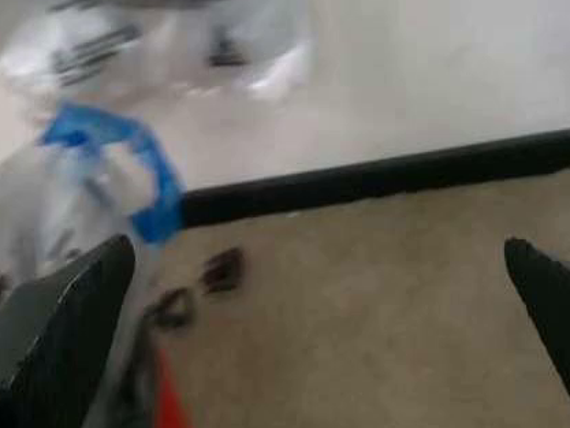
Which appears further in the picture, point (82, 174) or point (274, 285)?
point (274, 285)

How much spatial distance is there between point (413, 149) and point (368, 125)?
0.070m

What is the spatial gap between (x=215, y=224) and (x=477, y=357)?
0.360 meters

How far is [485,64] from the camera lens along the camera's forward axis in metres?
0.513

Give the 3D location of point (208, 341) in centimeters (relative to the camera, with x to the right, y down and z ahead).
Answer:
(-9.6, 11.9, 54.7)

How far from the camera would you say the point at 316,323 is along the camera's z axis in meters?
0.540

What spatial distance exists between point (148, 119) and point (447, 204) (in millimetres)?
392

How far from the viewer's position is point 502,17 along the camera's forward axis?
48.0 centimetres

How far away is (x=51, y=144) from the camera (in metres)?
0.317

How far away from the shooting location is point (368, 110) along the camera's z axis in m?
0.544

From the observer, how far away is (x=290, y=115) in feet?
1.787

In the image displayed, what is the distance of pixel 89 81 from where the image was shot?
1.528 feet

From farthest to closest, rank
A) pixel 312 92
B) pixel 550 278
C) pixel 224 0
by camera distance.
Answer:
pixel 312 92
pixel 224 0
pixel 550 278

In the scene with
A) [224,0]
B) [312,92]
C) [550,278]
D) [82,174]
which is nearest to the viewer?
[550,278]

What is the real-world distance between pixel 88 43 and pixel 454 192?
1.534 feet

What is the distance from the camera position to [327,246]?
59.3 cm

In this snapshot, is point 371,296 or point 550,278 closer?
point 550,278

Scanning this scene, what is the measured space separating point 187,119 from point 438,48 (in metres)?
0.292

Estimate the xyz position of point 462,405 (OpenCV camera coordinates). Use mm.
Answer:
(185, 150, 464)

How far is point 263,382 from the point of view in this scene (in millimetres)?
512

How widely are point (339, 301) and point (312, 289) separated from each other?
0.121 ft

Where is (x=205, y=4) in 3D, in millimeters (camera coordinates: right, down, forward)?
(-72, -141, 408)

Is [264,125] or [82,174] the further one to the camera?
[264,125]
